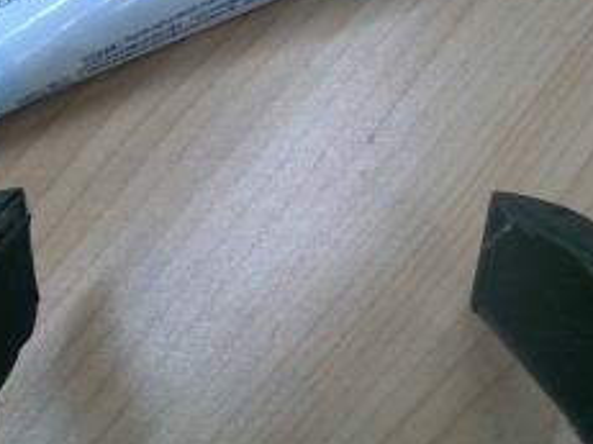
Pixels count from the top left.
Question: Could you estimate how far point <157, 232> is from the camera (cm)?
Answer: about 12.1 centimeters

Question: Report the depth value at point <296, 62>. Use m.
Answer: about 0.141 meters

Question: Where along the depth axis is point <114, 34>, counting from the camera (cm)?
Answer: about 12.3 centimeters

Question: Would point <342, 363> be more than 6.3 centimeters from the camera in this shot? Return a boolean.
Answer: true

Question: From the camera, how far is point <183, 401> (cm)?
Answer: about 10.8 centimeters

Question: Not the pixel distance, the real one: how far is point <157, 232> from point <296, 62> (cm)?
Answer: about 5.5 centimeters

